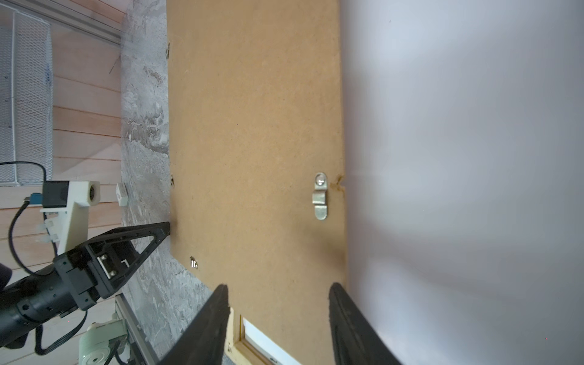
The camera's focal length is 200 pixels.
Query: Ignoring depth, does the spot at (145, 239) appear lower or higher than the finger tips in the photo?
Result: higher
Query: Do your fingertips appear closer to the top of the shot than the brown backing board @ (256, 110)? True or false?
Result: false
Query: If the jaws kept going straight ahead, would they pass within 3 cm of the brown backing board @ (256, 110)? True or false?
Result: false
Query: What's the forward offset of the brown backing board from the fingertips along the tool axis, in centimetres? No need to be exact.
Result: 9
